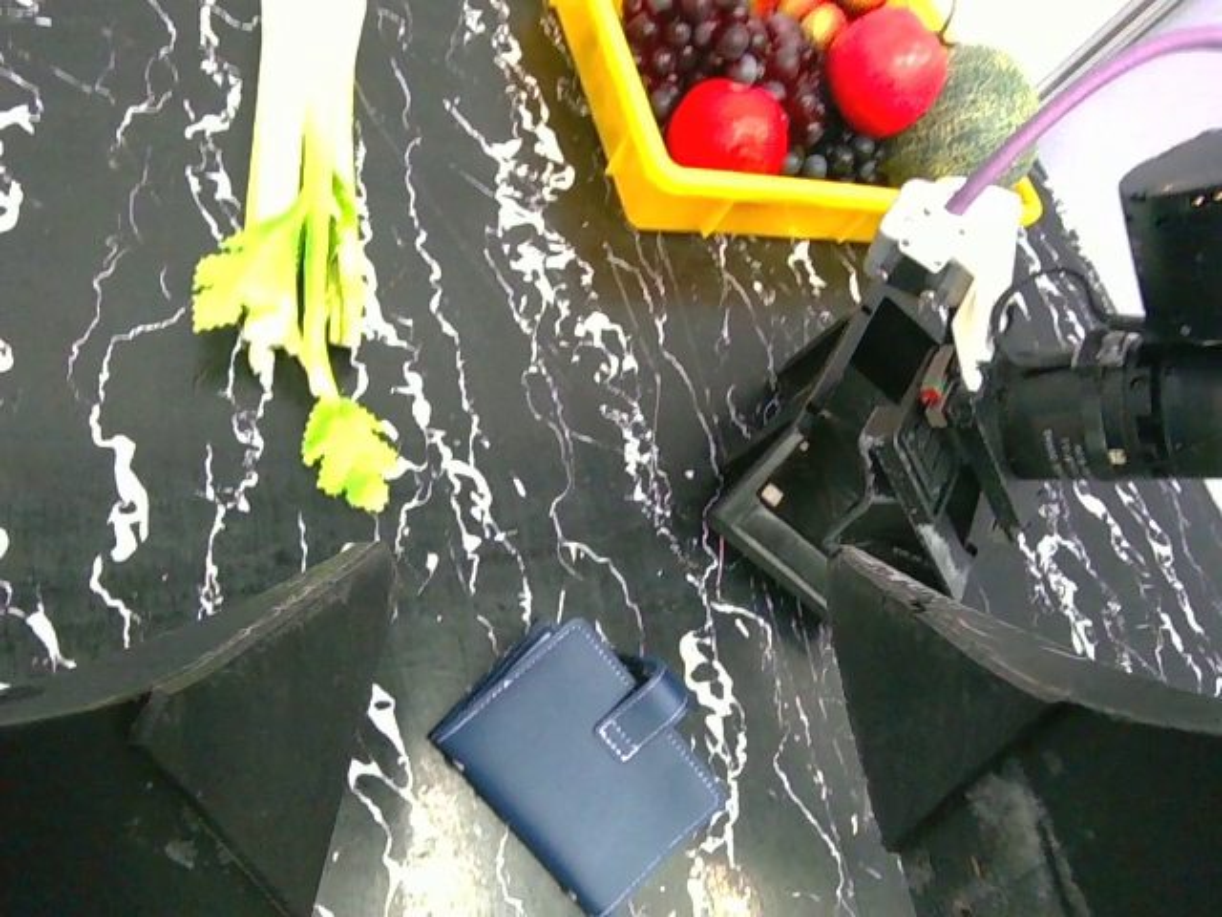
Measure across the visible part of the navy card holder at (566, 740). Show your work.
True size ≈ 9.2 cm
Edges: (510, 827), (673, 675)
Size in the image = √((673 - 510)² + (827 - 675)²) = 223 px
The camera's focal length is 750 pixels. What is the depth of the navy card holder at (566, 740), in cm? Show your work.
Depth = focal length × true size / size in the image = 750 × 9.2 / 223 = 30.9 cm
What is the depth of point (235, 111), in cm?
39.1
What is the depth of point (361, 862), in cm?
28.6
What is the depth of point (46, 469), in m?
0.29
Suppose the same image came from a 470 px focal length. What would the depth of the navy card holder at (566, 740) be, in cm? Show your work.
Depth = focal length × true size / size in the image = 470 × 9.2 / 223 = 19.4 cm
